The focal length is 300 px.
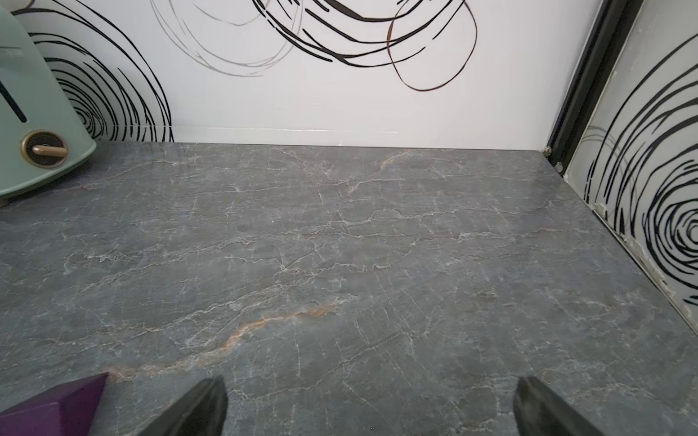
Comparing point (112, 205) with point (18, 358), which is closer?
point (18, 358)

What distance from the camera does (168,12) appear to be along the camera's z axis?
427mm

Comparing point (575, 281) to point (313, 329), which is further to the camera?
point (575, 281)

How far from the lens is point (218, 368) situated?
209 mm

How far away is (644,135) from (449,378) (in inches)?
13.62

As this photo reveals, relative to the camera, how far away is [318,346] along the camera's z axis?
0.715 feet

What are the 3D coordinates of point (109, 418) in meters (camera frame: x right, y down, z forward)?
(-0.142, 0.112, 0.190)

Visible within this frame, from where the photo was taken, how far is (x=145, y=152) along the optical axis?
45.1 centimetres

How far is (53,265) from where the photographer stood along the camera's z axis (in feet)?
0.943

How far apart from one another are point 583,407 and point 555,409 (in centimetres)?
15.4

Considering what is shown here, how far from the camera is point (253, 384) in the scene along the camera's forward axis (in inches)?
7.88

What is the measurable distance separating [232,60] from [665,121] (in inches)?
21.10

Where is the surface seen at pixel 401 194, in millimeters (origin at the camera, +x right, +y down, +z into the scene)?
(63, -26, 357)

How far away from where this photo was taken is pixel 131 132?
1.715 ft

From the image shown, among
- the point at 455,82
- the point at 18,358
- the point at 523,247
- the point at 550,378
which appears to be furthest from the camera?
the point at 455,82

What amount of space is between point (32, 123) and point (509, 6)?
0.570m

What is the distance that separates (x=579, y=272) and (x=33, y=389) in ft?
1.362

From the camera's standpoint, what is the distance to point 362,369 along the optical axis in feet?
0.668

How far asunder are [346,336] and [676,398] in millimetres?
217

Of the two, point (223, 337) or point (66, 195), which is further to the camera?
point (66, 195)

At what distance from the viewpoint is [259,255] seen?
0.289 m

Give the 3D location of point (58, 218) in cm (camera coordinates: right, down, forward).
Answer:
(-30.2, 0.1, 33.8)

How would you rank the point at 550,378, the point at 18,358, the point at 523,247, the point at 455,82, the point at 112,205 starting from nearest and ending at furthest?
the point at 550,378, the point at 18,358, the point at 523,247, the point at 112,205, the point at 455,82
